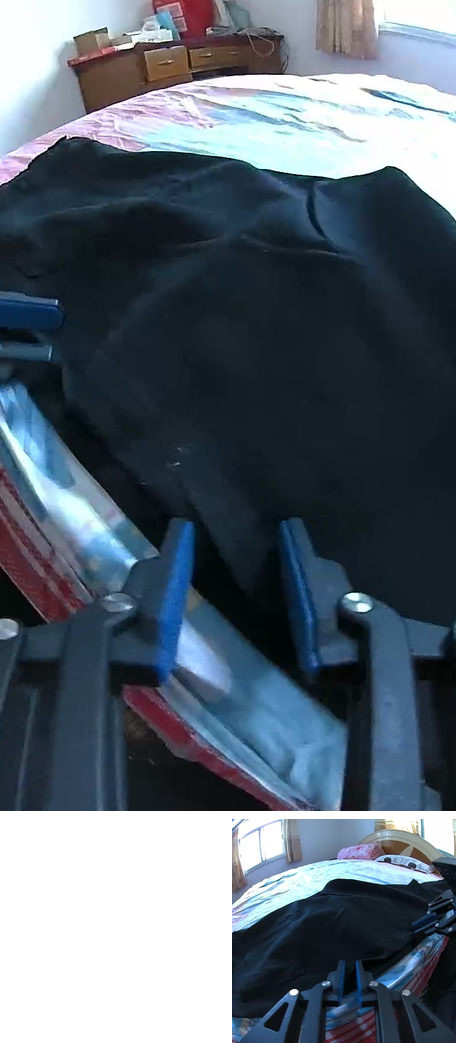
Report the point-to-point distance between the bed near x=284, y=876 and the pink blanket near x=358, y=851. Straight line: 96.7 cm.
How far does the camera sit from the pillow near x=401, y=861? The camera is 74.9 cm from the pillow near x=401, y=861.
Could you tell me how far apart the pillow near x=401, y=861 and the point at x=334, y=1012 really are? Around 116.5 cm.
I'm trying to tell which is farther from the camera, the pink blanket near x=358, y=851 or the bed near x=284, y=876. The pink blanket sits farther back.
